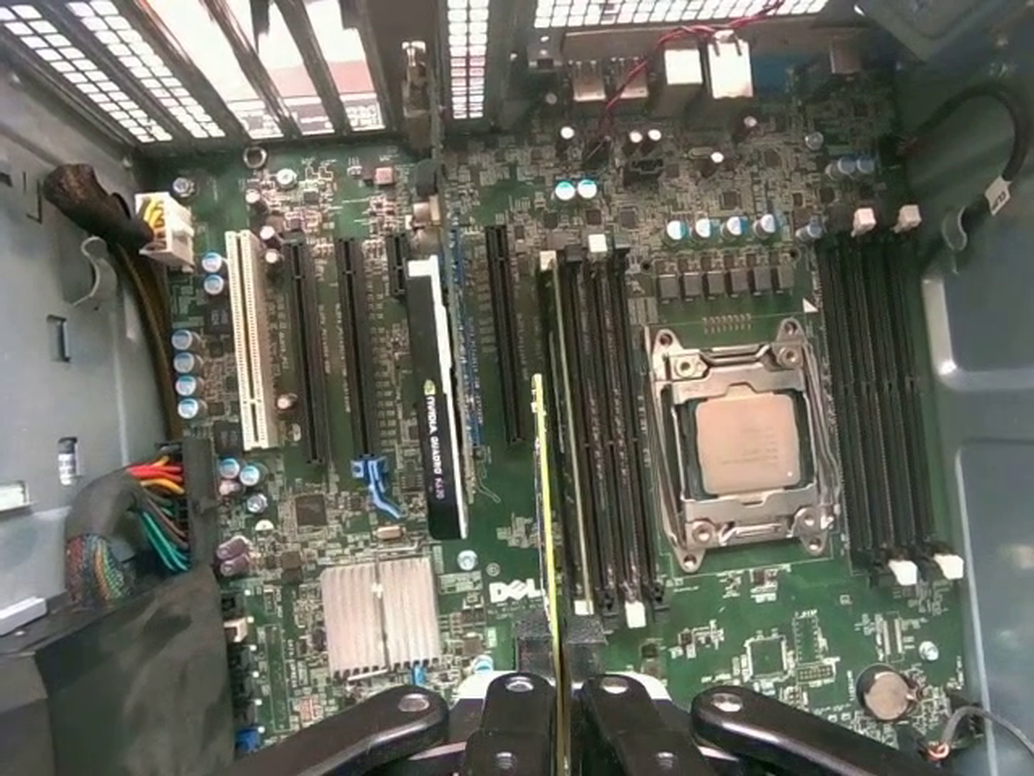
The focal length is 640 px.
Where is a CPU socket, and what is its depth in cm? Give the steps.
Pixel: (745, 461)
Opposite edges: (728, 348), (755, 541)
Size in the image = √((755 - 728)² + (541 - 348)²) = 195 px
True size ≈ 8.3 cm
Distance from the camera = focal length × true size / size in the image = 640 × 8.3 / 195 = 27.2 cm
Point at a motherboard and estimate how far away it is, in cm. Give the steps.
Pixel: (504, 379)
Opposite edges: (222, 475), (928, 404)
Size in the image = √((928 - 222)² + (475 - 404)²) = 710 px
True size ≈ 30.1 cm
Distance from the camera = focal length × true size / size in the image = 640 × 30.1 / 710 = 27.1 cm
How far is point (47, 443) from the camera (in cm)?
18.9
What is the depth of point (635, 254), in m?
0.27
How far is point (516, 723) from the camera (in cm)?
10.3
